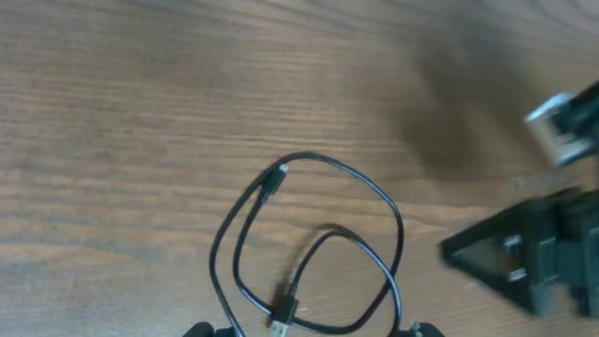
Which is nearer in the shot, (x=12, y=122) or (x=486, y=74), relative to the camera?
(x=12, y=122)

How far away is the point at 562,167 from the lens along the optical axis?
0.538 m

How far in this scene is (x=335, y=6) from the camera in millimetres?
455

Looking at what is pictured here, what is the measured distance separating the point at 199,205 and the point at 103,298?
3.71 inches

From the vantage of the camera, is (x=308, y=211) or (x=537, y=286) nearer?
(x=537, y=286)

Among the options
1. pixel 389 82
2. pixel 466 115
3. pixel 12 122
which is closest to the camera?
pixel 12 122

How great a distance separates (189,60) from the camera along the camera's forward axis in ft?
1.275

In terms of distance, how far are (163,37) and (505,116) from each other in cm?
36.6

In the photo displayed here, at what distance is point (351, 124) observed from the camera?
1.434ft

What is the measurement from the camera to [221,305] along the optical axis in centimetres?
36.1

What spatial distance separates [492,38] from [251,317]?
1.322ft

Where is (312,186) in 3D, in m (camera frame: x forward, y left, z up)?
(0.410, -0.012, -0.016)

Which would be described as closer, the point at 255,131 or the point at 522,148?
the point at 255,131

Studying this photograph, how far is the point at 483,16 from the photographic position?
1.747ft

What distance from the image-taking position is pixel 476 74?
20.13 inches

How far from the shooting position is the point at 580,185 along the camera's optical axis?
545 mm

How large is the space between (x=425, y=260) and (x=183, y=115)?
255mm

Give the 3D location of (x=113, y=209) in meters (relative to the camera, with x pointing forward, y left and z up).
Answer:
(0.345, 0.134, -0.030)

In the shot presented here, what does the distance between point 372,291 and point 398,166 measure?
120 millimetres

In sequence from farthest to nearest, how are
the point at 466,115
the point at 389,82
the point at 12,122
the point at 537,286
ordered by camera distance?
the point at 466,115
the point at 389,82
the point at 12,122
the point at 537,286

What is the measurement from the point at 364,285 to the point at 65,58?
0.979 feet

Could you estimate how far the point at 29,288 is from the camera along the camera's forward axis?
315 mm

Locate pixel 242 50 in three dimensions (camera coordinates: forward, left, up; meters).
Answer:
(0.409, 0.048, 0.101)
